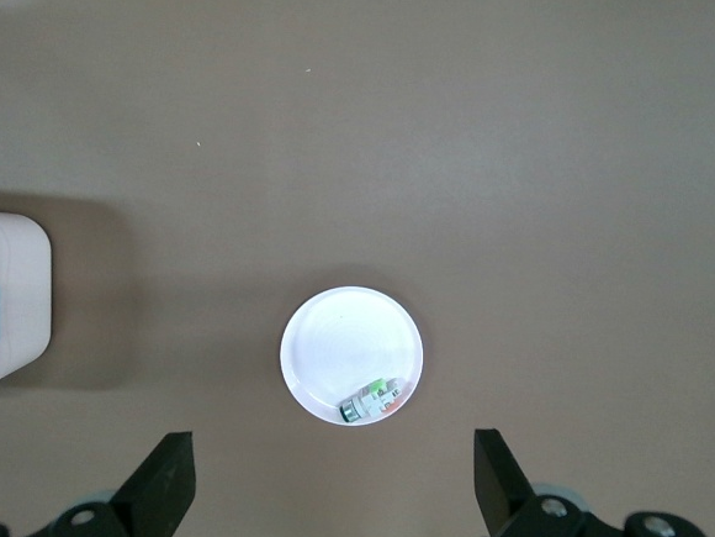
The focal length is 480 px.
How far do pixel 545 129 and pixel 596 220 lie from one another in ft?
0.44

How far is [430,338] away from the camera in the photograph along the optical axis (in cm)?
63.0

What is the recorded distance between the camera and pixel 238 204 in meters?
0.62

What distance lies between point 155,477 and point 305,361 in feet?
1.70

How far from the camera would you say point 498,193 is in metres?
0.61

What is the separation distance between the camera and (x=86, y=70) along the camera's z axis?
60.8 centimetres

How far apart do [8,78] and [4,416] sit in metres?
0.45

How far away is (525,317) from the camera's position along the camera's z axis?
0.62 meters

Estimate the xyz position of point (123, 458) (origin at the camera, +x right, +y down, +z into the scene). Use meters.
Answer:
(-0.321, 0.261, 0.658)

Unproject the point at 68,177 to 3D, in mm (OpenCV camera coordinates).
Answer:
(-376, -119, 621)

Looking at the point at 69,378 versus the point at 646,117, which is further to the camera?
the point at 69,378

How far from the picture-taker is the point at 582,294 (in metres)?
0.62

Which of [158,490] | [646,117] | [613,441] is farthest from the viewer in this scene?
[613,441]

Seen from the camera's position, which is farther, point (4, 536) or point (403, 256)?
point (403, 256)

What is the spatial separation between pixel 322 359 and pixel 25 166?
46.2 cm

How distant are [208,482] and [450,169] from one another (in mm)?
533

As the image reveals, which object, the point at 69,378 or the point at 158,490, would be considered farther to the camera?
the point at 69,378

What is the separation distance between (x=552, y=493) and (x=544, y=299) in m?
0.27

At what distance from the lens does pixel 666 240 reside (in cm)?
60.8

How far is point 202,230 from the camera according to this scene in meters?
0.62

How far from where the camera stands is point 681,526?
92 mm

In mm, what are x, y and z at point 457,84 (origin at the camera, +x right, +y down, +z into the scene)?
(127, -232, 596)

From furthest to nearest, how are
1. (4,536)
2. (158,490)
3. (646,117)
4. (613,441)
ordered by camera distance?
1. (613,441)
2. (646,117)
3. (158,490)
4. (4,536)
